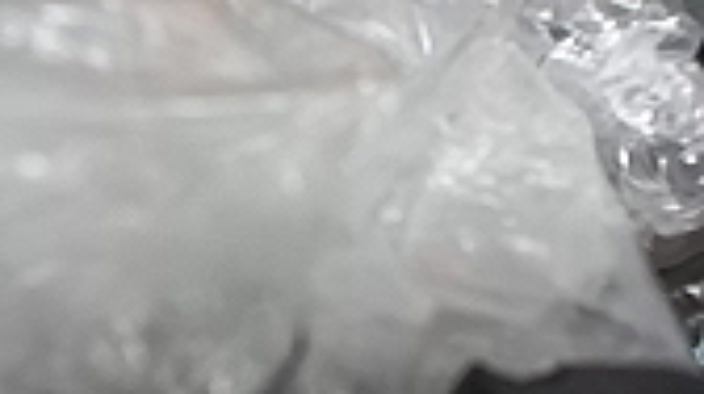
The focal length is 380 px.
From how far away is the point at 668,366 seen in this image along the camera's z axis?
107 mm

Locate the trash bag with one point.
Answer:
(316, 199)

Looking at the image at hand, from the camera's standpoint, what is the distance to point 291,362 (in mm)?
142

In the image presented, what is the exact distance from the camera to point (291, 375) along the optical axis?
0.140 meters
